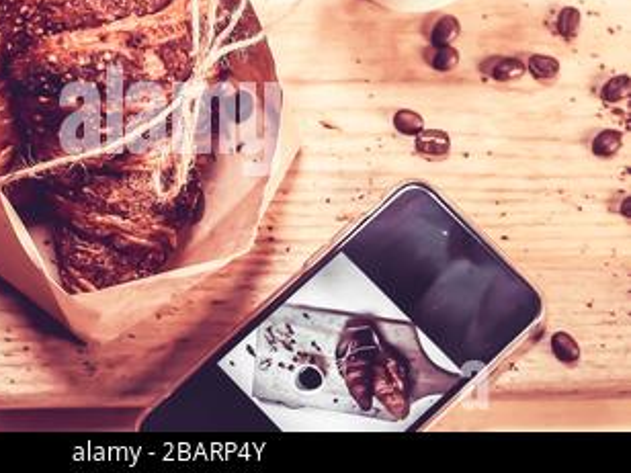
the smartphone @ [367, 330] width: 73 millimetres.
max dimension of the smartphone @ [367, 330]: 147 millimetres.
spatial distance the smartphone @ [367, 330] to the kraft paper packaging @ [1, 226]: 140 millimetres.
